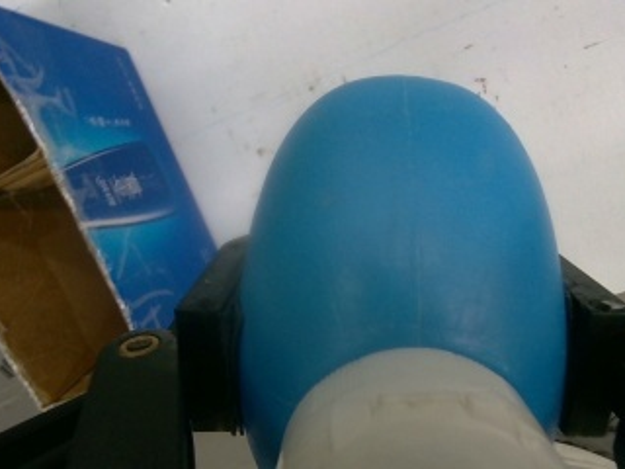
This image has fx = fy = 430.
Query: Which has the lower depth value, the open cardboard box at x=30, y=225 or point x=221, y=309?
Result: point x=221, y=309
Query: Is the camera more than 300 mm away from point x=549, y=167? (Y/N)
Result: Y
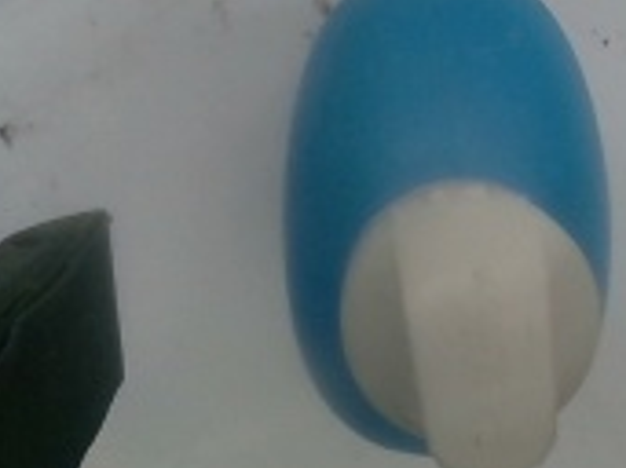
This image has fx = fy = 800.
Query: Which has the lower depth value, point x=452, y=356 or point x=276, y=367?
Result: point x=452, y=356
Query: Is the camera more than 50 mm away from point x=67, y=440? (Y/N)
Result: Y
